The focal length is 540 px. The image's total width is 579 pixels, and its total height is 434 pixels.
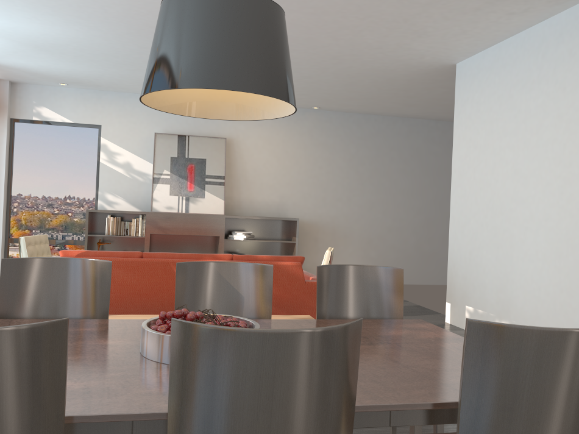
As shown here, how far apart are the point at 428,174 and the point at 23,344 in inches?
387

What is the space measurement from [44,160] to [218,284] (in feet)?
23.8

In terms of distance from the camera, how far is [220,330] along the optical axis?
1.19 metres

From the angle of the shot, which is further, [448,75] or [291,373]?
[448,75]

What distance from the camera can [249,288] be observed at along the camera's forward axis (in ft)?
8.95

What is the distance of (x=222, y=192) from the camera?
30.0 ft

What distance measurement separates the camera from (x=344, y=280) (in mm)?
2880

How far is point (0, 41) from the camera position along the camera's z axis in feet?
21.2

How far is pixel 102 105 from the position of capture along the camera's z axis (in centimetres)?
896

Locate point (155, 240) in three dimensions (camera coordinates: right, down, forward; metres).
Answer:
(-2.13, 0.37, 8.54)

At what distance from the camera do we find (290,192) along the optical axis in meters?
9.72

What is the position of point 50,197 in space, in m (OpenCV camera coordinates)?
(-3.93, -0.32, 8.86)

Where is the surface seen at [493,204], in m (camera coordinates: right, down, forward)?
(2.16, -0.13, 5.74)

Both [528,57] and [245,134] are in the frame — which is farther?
[245,134]

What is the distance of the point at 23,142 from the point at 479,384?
8.94 meters

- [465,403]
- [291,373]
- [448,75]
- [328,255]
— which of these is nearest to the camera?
[291,373]

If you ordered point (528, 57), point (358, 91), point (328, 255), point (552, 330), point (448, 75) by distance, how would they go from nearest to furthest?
point (552, 330), point (528, 57), point (328, 255), point (448, 75), point (358, 91)

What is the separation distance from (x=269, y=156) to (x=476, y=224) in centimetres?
448

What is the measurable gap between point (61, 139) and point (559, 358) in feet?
29.2

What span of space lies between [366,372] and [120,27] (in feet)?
16.9

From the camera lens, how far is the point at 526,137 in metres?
5.27

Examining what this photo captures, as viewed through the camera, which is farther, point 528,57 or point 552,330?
point 528,57

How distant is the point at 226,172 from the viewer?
9.45 meters
